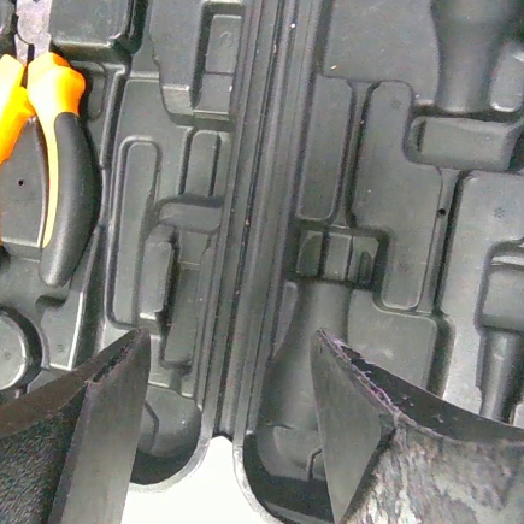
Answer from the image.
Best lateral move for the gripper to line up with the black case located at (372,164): right.
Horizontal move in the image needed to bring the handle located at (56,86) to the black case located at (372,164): right.
